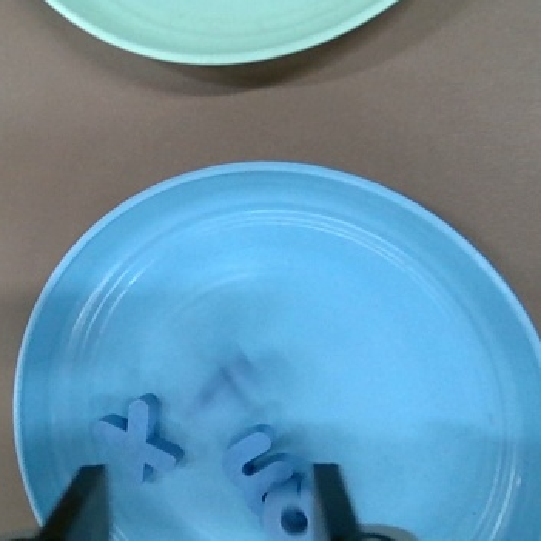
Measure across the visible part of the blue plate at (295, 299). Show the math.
True size ≈ 19.6 cm
Opposite edges: (22, 469), (528, 320)
Size in pixels = √((528 - 22)² + (469 - 320)²) = 527 px
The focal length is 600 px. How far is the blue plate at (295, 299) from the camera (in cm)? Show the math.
Distance from the camera = focal length · true size / size in pixels = 600 · 19.6 / 527 = 22.3 cm
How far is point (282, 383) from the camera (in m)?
0.233
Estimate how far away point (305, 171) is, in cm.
20.4
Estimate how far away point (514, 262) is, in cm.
21.3
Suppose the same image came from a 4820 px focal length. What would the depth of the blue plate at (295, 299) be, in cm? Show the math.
Distance from the camera = focal length · true size / size in pixels = 4820 · 19.6 / 527 = 179.3 cm
